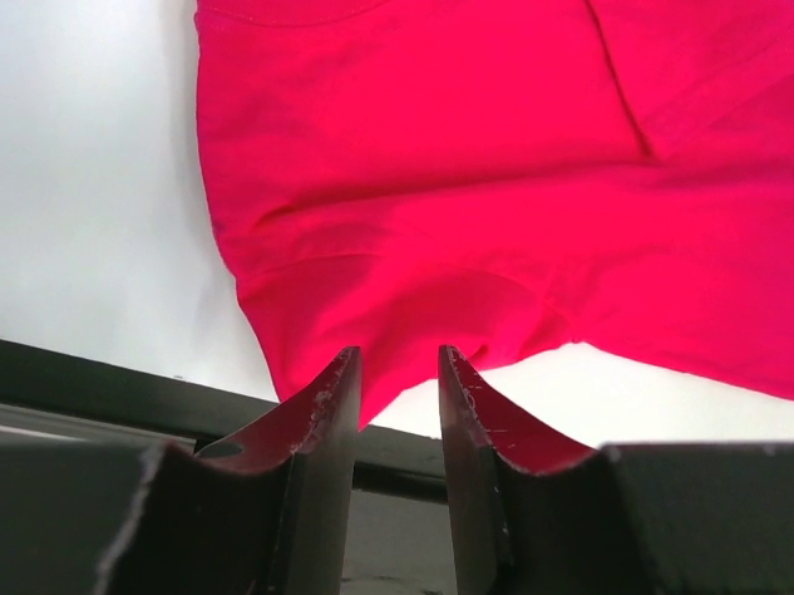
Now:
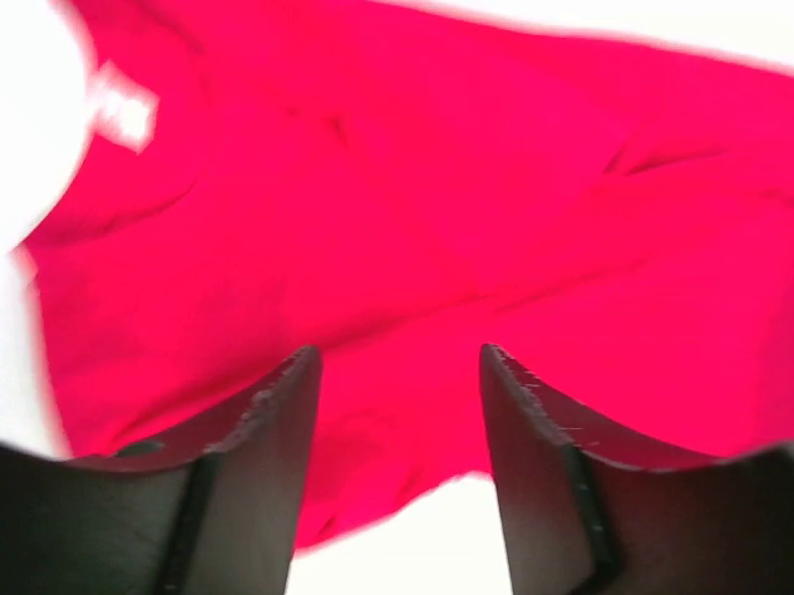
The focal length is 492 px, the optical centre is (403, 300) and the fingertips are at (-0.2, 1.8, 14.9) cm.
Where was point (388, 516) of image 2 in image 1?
[514, 363]
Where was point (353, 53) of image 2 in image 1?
out of view
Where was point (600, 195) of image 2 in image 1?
out of view
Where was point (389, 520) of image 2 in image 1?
[516, 366]
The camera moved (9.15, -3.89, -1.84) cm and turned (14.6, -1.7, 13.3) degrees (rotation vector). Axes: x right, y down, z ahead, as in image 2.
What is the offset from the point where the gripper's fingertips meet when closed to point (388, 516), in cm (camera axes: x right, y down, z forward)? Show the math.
Same point in image 1: (514, 363)
Lens distortion: small
With the camera's turn undone = (514, 363) rotated by (-14.6, 1.7, -13.3) degrees = (564, 466)
Parallax in x = 564 - 388 = 176 px
Pixels from centre = 564 - 403 = 161 px
Depth = (focal length * move right - pixels from centre * move ahead) / parallax = (492 * 9.15 - 161 * (-1.84)) / 176 = (4501.8 - (-296.24)) / 176 = 4798.04 / 176 = 27.3 cm
Right of the camera = (x - centre x) * depth / focal length = (388 - 403) * 27.3 / 492 = -0.8 cm
Down from the camera = (y - centre y) * depth / focal length = (516 - 300) * 27.3 / 492 = 12.0 cm
Offset = (right, down, depth) - fingertips = (-0.8, 12.0, 27.3) - (-0.2, 1.8, 14.9) = (-0.6, 10.2, 12.4) cm
Between the fingers? no
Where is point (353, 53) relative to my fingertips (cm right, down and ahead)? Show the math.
Same point in image 1: out of view, so can't triangulate
Depth by eye: about 29.1 cm
Right of the camera = (x - centre x) * depth / focal length = (353 - 403) * 29.1 / 492 = -3.0 cm
Down from the camera = (y - centre y) * depth / focal length = (53 - 300) * 29.1 / 492 = -14.6 cm
Offset = (right, down, depth) - fingertips = (-3.0, -14.6, 29.1) - (-0.2, 1.8, 14.9) = (-2.8, -16.4, 14.2) cm
Between the fingers? no
